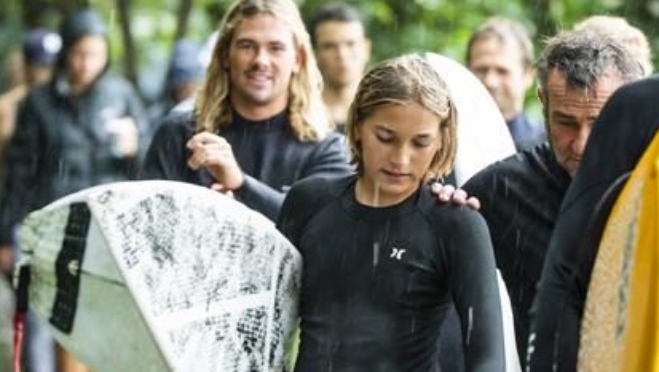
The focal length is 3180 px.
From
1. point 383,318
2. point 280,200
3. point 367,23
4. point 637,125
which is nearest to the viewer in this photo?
point 637,125

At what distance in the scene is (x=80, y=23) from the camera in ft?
57.4

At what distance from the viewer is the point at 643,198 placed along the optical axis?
5.79m

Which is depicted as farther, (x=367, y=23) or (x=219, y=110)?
(x=367, y=23)

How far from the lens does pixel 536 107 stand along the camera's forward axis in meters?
17.7

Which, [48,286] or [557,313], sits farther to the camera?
[48,286]

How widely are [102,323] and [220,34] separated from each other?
2.41 m

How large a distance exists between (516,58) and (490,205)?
4.22 meters

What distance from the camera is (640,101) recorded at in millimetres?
6273

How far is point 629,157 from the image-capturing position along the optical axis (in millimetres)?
6297

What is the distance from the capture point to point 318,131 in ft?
31.7

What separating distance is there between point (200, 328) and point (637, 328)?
199 cm

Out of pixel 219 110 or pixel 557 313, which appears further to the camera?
pixel 219 110

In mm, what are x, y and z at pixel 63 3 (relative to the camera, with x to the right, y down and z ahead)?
(-1838, -1255, 21976)

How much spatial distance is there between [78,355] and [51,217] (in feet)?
1.18

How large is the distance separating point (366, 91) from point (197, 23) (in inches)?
687

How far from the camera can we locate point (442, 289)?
7.61m

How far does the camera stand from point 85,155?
17166mm

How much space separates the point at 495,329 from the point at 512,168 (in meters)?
1.30

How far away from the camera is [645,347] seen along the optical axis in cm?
570

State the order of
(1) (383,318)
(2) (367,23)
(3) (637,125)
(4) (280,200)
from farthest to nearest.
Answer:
(2) (367,23), (4) (280,200), (1) (383,318), (3) (637,125)

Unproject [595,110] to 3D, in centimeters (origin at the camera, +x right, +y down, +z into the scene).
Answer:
(67, -19, 806)

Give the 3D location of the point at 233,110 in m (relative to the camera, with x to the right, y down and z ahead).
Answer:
(-0.29, -0.23, 9.75)
